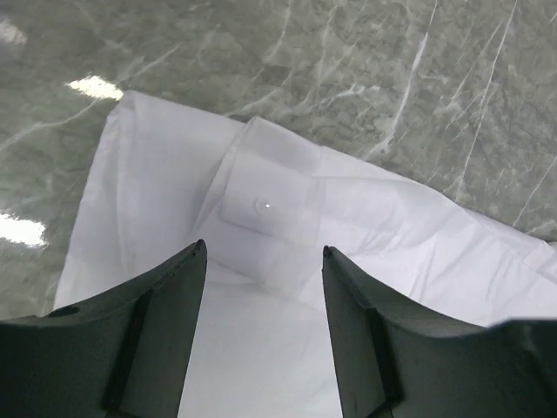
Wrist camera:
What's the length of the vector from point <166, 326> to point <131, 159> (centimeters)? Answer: about 13.2 cm
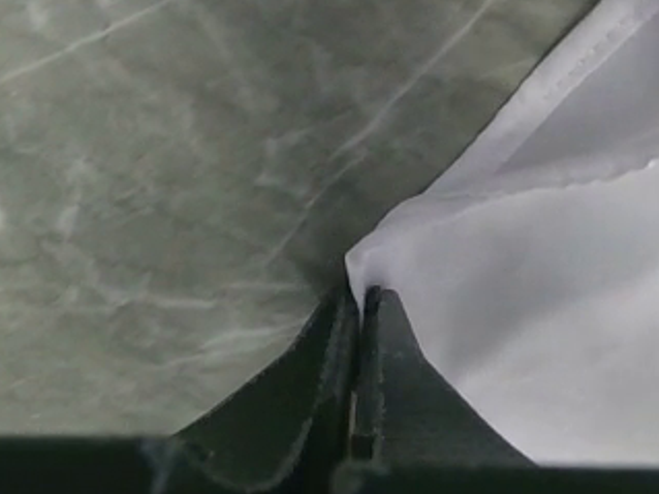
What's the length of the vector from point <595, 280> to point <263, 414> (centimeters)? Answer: about 9.0 cm
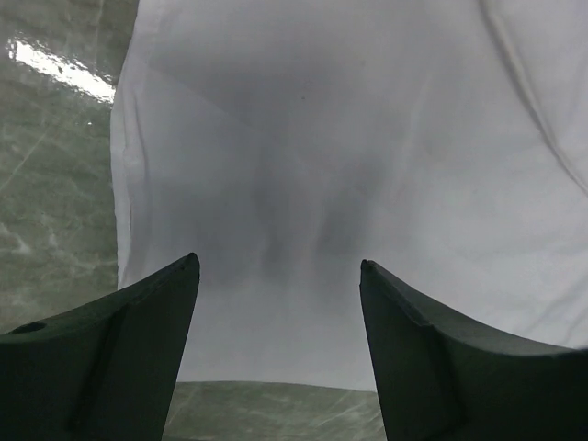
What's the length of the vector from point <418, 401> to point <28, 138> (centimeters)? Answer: about 14.8 cm
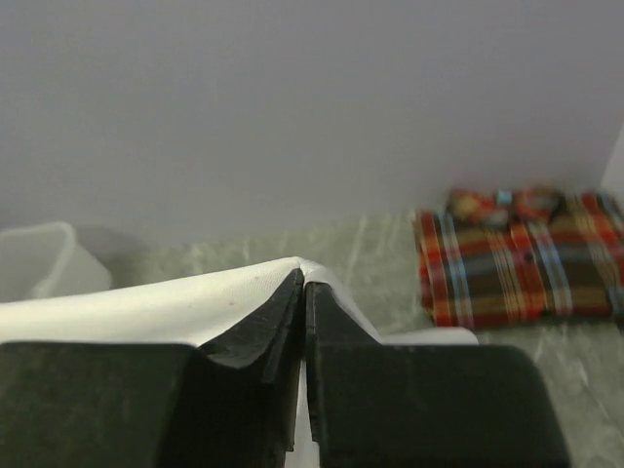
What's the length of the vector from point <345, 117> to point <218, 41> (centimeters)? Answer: about 19.4 cm
